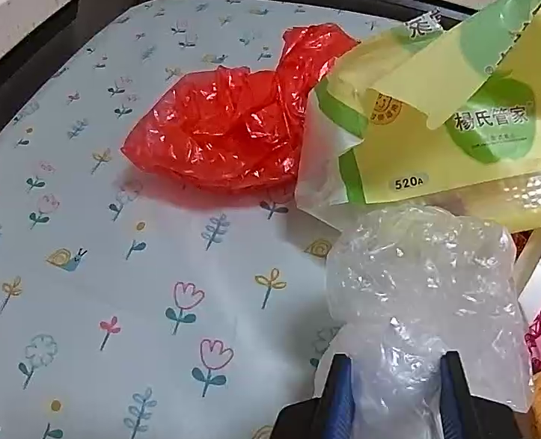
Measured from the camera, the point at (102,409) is one hundred seventy-one millimetres away.
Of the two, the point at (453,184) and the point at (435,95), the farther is the point at (453,184).
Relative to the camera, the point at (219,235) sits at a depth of two hundred twenty-nine millimetres.
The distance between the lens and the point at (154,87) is three hundred seventeen millimetres.
